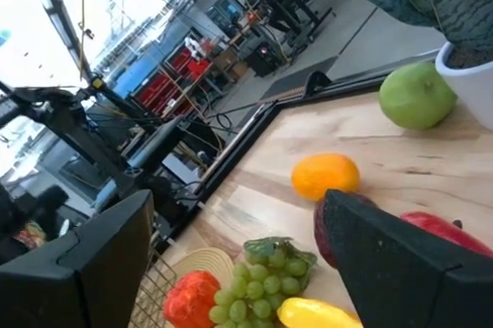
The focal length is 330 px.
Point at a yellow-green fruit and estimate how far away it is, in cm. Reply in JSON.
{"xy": [418, 99], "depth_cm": 33.7}
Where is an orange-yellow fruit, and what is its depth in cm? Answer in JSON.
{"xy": [325, 172], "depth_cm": 37.5}
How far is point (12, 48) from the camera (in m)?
3.573
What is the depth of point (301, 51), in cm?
497.9
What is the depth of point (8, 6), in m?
3.390
